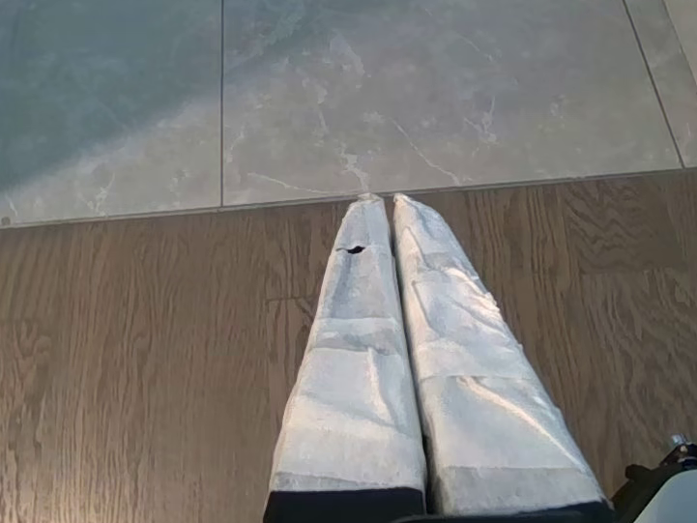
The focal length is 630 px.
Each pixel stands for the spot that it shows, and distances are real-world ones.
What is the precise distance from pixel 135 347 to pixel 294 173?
0.994ft

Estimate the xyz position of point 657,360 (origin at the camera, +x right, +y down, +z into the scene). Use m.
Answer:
(0.361, 0.115, 0.744)

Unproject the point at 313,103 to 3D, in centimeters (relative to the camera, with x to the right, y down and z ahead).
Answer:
(-5.1, -22.5, 89.0)

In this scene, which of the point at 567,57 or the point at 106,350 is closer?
the point at 106,350

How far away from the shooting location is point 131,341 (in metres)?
0.75

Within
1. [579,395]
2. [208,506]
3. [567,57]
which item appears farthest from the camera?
[567,57]

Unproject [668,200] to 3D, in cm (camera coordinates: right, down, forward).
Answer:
(41.7, -8.0, 82.5)

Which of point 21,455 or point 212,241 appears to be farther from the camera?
point 212,241

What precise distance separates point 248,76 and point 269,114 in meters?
0.08

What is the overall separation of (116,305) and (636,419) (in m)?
0.63

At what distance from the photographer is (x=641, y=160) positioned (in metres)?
0.85

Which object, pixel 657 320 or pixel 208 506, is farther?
pixel 657 320

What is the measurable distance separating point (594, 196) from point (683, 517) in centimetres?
47.4

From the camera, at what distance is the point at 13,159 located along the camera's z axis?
0.85 m

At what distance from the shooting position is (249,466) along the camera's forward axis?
0.70 meters

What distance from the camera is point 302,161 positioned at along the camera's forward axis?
851mm

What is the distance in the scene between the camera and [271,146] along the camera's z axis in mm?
861

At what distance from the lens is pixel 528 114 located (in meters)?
0.88

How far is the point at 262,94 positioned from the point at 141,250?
28.6 cm

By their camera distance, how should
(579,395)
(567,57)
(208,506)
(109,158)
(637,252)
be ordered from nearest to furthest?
1. (208,506)
2. (579,395)
3. (637,252)
4. (109,158)
5. (567,57)

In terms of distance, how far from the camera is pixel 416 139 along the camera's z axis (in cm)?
86.4

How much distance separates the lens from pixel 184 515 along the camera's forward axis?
0.68 meters

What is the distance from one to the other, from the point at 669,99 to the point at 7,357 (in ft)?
3.09
